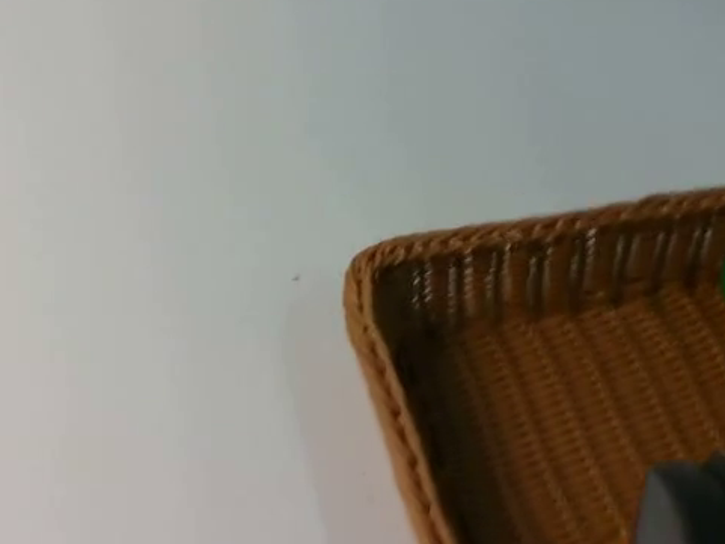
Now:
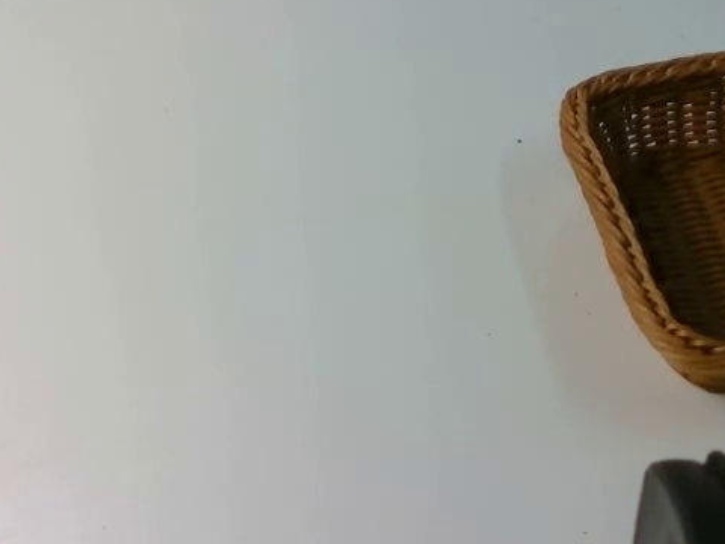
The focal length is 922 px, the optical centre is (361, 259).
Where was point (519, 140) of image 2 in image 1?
[297, 278]
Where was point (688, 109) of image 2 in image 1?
[468, 274]
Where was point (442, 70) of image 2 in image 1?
[212, 179]
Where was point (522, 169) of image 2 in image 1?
[300, 316]
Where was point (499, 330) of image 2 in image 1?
[278, 529]
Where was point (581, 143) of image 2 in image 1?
[365, 332]
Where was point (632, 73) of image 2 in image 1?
[416, 242]
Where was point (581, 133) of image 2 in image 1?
[365, 318]
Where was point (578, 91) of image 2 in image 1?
[362, 263]
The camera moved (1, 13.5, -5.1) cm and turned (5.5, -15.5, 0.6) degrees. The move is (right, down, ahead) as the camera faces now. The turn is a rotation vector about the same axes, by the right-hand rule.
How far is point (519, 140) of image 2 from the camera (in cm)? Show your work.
In image 1: (297, 278)
Lens distortion: small
Corrected for the turn = (297, 278) rotated by (-5.5, 15.5, -0.6) degrees = (550, 368)
Parallax in y = 368 - 140 = 228 px
Pixels from centre = 368 - 259 = 109 px
Depth = (focal length * move down - pixels from centre * move ahead) / parallax = (922 * 13.5 - 109 * (-5.1)) / 228 = (12447 - (-555.9)) / 228 = 13002.9 / 228 = 57.0 cm
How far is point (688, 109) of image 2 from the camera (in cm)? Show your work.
In image 1: (468, 274)
Lens distortion: small
Corrected for the turn = (468, 274) rotated by (-5.5, 15.5, -0.6) degrees = (738, 365)
Parallax in y = 365 - 109 = 256 px
Pixels from centre = 365 - 259 = 106 px
Depth = (focal length * move down - pixels from centre * move ahead) / parallax = (922 * 13.5 - 106 * (-5.1)) / 256 = (12447 - (-540.6)) / 256 = 12987.6 / 256 = 50.7 cm
